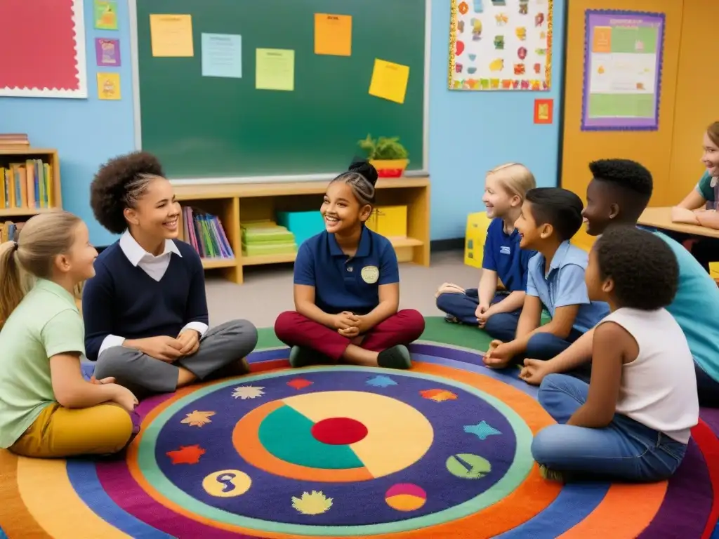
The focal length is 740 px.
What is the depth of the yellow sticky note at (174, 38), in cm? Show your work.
Edge pixels: (150, 35), (192, 35)
Physical size ≈ 22.8 cm
Size in the image = 192 − 150 = 42 px
Depth = focal length × physical size / size in the image = 740 × 22.8 / 42 = 401.7 cm
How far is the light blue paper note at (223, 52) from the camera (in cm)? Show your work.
Edge pixels: (221, 33), (221, 77)
Physical size ≈ 24.5 cm
Size in the image = 77 − 33 = 44 px
Depth = focal length × physical size / size in the image = 740 × 24.5 / 44 = 412.0 cm
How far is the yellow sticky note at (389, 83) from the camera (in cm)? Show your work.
Edge pixels: (393, 62), (385, 100)
Physical size ≈ 24.0 cm
Size in the image = √((393 − 385)² + (100 − 62)²) = 39 px
Depth = focal length × physical size / size in the image = 740 × 24.0 / 39 = 455.4 cm
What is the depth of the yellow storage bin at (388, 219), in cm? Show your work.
Edge pixels: (365, 222), (407, 222)
Physical size ≈ 25.2 cm
Size in the image = 407 − 365 = 42 px
Depth = focal length × physical size / size in the image = 740 × 25.2 / 42 = 444.0 cm
